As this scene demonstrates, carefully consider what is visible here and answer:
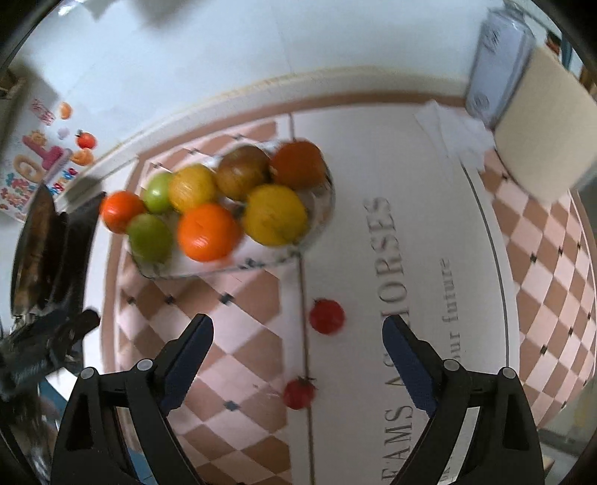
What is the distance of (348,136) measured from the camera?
27.1 cm

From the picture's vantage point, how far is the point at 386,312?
0.200 metres

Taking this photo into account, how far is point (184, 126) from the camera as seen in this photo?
0.332 m

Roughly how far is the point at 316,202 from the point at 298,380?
0.172m

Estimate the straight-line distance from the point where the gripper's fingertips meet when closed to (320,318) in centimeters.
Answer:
6.7

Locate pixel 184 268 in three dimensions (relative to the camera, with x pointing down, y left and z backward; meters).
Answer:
(0.017, 0.131, -0.244)

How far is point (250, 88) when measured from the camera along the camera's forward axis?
0.287m

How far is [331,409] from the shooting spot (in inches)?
7.09

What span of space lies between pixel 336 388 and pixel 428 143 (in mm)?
312

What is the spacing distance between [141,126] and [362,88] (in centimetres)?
40.1

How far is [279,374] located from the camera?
200 millimetres

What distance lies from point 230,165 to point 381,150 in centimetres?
18.2

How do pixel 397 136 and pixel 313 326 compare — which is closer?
pixel 313 326

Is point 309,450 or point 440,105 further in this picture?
point 440,105

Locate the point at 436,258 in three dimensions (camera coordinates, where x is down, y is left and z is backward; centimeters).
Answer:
(0.6, -14.2, -20.4)

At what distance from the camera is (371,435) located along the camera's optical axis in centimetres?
16.3

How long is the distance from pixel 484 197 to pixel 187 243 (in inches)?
13.51

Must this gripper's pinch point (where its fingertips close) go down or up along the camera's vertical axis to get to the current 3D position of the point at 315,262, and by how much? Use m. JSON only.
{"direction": "up", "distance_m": 0.027}

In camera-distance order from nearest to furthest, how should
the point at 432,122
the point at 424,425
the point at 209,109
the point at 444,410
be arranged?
the point at 444,410, the point at 424,425, the point at 432,122, the point at 209,109

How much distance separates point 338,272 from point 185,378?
0.173m

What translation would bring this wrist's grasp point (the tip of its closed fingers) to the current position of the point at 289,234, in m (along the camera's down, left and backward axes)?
(-0.052, 0.007, -0.069)

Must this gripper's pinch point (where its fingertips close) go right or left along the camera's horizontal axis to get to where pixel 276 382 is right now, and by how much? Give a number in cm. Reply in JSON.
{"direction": "left", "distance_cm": 2.1}

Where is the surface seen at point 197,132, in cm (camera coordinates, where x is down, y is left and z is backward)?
(-21.3, 17.6, -33.8)

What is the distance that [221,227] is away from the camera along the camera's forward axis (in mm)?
207

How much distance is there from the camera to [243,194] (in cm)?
22.1

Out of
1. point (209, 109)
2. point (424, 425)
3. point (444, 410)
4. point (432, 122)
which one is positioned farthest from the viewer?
point (209, 109)

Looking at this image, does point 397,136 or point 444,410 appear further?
point 397,136
